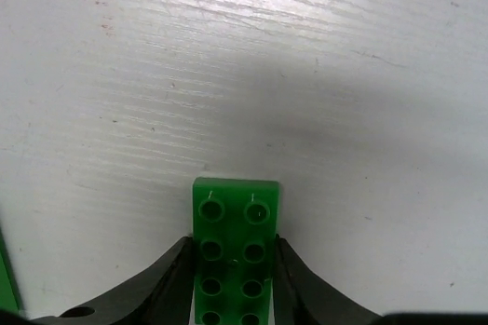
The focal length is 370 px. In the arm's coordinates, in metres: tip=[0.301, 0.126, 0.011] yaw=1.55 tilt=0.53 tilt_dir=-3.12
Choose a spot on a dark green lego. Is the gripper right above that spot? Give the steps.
Dark green lego: at (236, 210)
Going straight down, the gripper lands at: (234, 247)
Error right in the image ≈ 0.002 m
Error up in the image ≈ 0.019 m
Image right, in the arm's axes = (cos(yaw), sin(yaw)) = (cos(1.55), sin(1.55)) = (0.021, 1.000)
Image up, in the arm's axes = (-sin(yaw), cos(yaw)) = (-1.000, 0.021)
Move = error right * image right + error up * image up = 0.002 * (0.021, 1.000) + 0.019 * (-1.000, 0.021) = (-0.019, 0.002) m
Target = tip + move = (0.301, 0.126) + (-0.019, 0.002) = (0.282, 0.128) m
Distance to move = sqrt((-0.019)^2 + 0.002^2) = 0.019 m
Lined up (within 0.02 m)? 0.019 < 0.02, so yes
